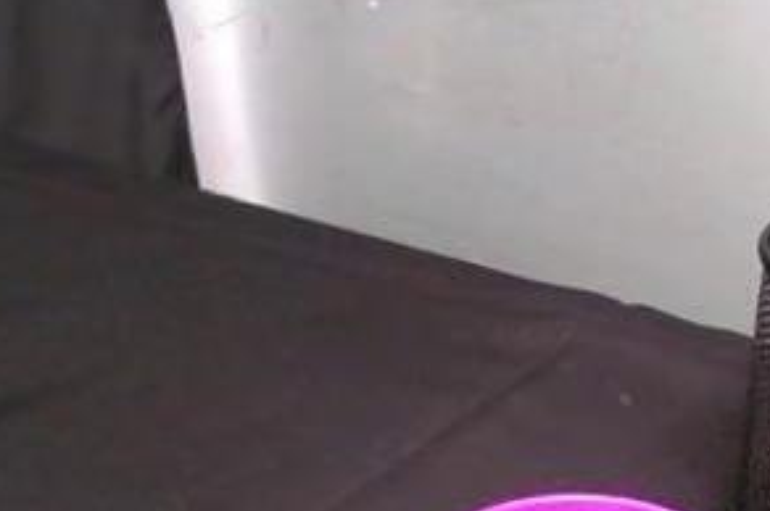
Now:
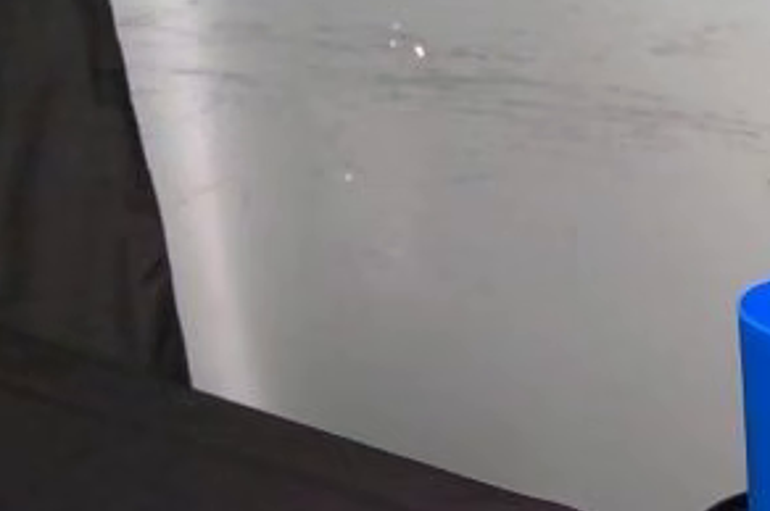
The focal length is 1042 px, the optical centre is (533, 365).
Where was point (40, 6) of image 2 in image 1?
out of view
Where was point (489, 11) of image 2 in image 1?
out of view
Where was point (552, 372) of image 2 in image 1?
[583, 213]
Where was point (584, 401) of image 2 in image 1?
[615, 244]
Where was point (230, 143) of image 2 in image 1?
out of view
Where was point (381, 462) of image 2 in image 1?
[406, 253]
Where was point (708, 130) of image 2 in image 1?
out of view
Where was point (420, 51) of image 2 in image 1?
out of view
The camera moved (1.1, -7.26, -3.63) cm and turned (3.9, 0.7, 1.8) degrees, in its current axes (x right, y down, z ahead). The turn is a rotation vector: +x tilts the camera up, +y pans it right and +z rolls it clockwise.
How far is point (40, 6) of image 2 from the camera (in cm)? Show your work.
In image 1: out of view, so can't triangulate
Depth by eye ~ 84.7 cm
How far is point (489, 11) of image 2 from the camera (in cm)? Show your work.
In image 1: out of view, so can't triangulate
Depth by eye ~ 79.5 cm
